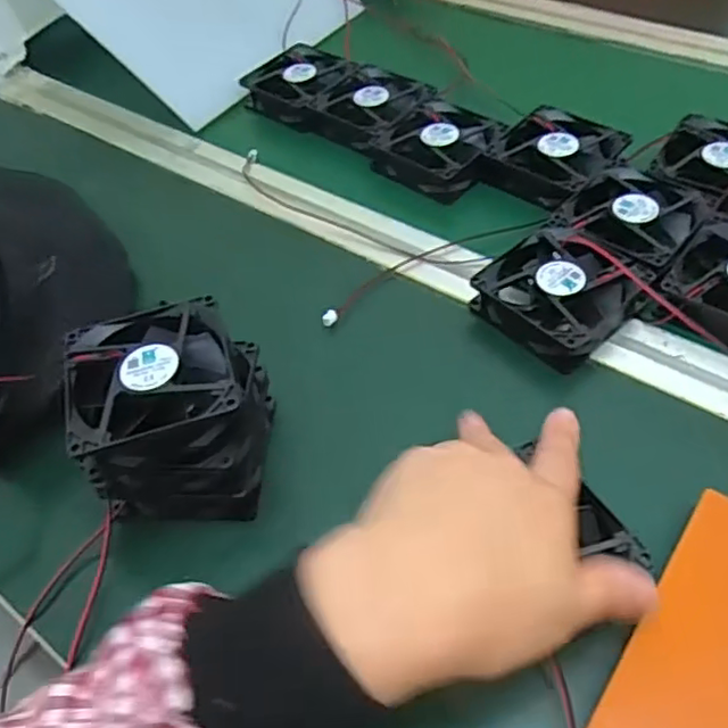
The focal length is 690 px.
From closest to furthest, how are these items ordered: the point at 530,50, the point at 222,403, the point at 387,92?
the point at 222,403 → the point at 387,92 → the point at 530,50

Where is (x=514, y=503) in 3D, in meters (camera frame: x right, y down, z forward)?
(0.055, 0.051, 0.251)

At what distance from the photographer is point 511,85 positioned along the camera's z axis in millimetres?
672

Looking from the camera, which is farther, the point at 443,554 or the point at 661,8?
the point at 661,8

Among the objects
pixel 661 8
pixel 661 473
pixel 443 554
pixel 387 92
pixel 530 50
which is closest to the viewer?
pixel 443 554

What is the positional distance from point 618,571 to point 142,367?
233 mm

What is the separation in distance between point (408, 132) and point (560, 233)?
16.3 centimetres

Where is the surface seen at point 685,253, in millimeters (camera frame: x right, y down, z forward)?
(198, -68, 426)

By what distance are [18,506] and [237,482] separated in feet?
0.458

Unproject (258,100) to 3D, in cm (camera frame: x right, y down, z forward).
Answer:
(-9.4, -23.6, 61.7)

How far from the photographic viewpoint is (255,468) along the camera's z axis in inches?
14.49

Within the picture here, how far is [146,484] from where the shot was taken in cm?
34.3

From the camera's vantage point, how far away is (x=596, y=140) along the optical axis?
512 mm

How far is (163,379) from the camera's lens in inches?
13.17

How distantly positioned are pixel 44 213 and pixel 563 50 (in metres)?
0.481

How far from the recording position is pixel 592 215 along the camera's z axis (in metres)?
0.457

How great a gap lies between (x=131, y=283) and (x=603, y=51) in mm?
470

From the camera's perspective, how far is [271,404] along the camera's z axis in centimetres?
40.4

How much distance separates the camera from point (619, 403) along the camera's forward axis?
40.0 centimetres

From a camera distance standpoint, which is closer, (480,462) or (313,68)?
(480,462)

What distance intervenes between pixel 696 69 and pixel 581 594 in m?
0.513

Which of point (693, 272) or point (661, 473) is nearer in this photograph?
point (661, 473)

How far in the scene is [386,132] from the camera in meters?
0.539
